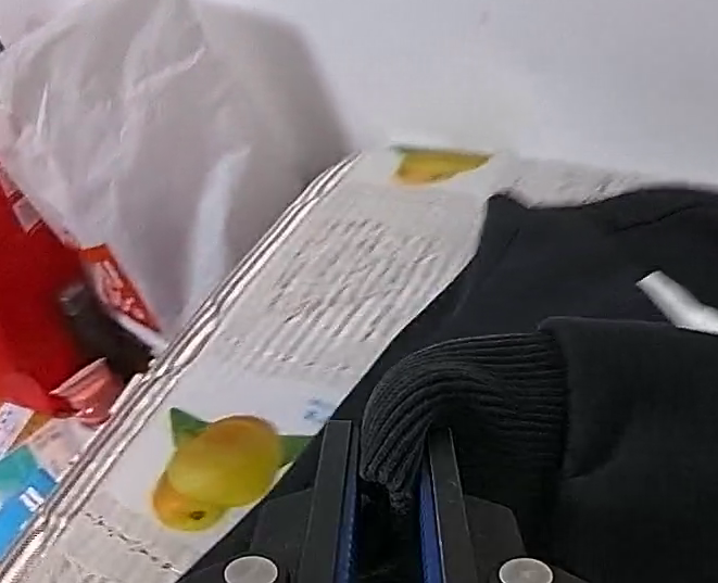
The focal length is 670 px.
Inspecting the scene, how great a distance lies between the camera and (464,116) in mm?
431

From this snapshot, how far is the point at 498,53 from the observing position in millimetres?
387

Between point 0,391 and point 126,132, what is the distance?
1.107 ft

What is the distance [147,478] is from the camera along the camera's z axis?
0.300 metres

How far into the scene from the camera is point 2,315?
53.3 centimetres

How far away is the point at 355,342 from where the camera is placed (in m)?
0.333

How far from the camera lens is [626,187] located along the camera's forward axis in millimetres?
379

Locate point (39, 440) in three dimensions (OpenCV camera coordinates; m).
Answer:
(-0.300, 0.140, 0.572)

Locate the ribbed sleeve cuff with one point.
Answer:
[461,391]

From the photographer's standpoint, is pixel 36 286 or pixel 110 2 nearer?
pixel 110 2

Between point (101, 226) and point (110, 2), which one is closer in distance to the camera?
point (110, 2)

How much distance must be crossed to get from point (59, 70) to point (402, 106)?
241 mm

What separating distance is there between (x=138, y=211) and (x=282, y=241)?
0.136 m

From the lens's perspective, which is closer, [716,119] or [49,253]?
[716,119]

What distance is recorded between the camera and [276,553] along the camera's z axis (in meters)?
0.087

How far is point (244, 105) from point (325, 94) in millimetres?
60

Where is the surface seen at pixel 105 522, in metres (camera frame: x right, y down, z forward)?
(-0.119, 0.108, 0.287)

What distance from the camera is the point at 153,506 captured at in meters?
0.288
